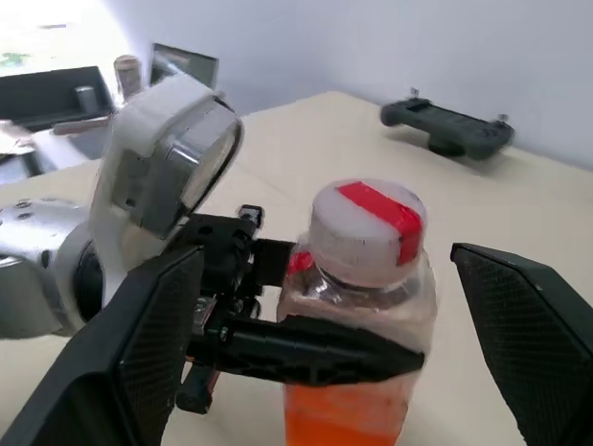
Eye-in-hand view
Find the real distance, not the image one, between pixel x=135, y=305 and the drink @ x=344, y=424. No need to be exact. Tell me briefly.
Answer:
A string stretched from pixel x=135, y=305 to the drink @ x=344, y=424 would measure 12 cm.
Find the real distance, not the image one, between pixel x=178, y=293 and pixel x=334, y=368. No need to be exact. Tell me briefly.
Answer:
A string stretched from pixel x=178, y=293 to pixel x=334, y=368 would measure 6 cm.
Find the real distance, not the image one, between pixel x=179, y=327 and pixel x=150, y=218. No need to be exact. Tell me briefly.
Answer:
A string stretched from pixel x=179, y=327 to pixel x=150, y=218 would measure 5 cm.
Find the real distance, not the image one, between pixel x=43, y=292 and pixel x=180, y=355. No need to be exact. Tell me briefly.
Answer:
A string stretched from pixel x=43, y=292 to pixel x=180, y=355 would measure 12 cm.
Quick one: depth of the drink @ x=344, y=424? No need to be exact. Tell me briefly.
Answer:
Seen from the camera, the drink @ x=344, y=424 lies at a depth of 16 cm.
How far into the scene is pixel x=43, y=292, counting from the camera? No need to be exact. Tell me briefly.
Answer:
The distance between the lens and pixel x=43, y=292 is 17 cm.
